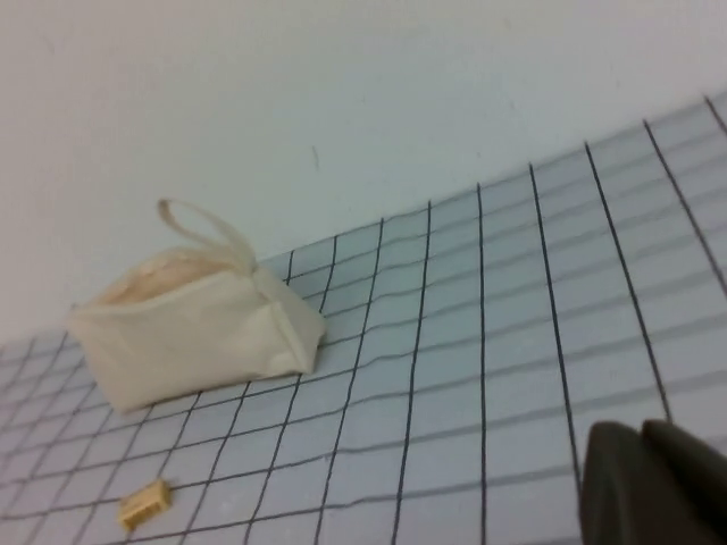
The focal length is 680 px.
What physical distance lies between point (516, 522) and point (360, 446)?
0.376ft

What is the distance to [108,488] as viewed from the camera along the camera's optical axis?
1.685 feet

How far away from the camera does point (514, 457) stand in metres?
0.371

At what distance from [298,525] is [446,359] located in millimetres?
142

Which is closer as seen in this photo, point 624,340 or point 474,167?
point 624,340

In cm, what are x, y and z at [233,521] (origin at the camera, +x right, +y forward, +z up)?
(-7.3, 41.8, -14.7)

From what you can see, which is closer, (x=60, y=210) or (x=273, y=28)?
(x=273, y=28)

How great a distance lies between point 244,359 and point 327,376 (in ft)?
0.218

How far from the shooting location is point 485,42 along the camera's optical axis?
0.554 meters

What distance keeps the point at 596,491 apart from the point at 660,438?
0.013 meters

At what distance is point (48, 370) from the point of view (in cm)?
72.2

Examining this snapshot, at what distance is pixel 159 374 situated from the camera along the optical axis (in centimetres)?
53.7

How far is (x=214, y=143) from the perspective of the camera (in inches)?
24.93

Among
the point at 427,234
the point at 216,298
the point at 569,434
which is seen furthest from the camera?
the point at 427,234

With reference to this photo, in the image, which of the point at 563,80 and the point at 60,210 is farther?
the point at 60,210

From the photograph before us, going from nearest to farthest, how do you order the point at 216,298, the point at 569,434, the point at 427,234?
the point at 569,434, the point at 216,298, the point at 427,234

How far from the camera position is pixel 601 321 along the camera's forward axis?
42.1cm

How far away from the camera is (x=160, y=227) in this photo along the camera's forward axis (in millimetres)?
696

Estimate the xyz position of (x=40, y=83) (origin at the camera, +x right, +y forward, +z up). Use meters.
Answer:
(-0.281, 0.617, 0.176)

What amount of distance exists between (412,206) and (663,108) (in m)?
0.225

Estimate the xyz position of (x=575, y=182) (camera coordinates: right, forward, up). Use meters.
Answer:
(0.178, 0.551, 0.079)

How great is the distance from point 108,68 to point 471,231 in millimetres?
346

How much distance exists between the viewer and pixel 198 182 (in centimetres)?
65.9
